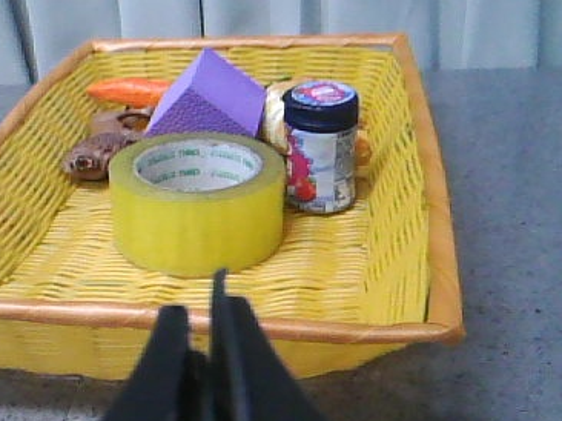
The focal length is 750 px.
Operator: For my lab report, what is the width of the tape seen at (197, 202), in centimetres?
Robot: ~10.5 cm
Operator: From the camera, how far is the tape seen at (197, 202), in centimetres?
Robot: ~42.9 cm
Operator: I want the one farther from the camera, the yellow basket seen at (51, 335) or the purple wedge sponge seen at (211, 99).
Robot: the purple wedge sponge
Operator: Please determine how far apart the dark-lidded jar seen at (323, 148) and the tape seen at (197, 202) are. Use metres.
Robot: ~0.102 m
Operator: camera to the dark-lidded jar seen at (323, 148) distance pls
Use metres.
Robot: ~0.482 m
